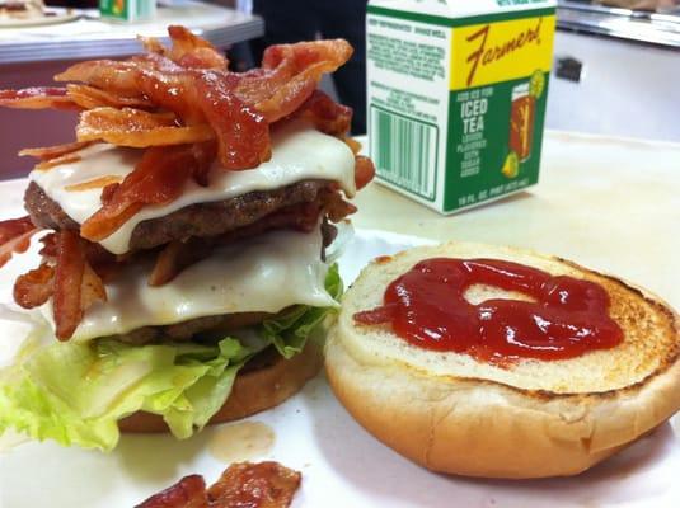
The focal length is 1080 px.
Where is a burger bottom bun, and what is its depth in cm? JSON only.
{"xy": [248, 391], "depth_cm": 34.6}
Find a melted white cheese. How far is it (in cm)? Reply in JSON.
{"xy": [223, 186], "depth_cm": 32.0}
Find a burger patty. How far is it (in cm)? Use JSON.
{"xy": [184, 216], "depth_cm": 31.9}
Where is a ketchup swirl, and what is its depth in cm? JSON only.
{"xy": [496, 319], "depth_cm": 32.3}
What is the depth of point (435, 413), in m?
0.31
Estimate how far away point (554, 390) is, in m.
0.30
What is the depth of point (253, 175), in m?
0.32
